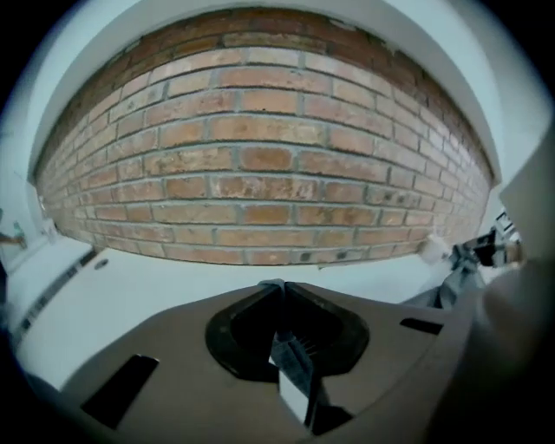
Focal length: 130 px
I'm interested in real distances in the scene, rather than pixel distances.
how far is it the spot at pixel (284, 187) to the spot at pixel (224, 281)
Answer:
257 mm.
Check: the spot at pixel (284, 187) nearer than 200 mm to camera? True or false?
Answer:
False.
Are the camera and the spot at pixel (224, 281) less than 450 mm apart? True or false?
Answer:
True.
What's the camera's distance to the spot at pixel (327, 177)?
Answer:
266 mm.
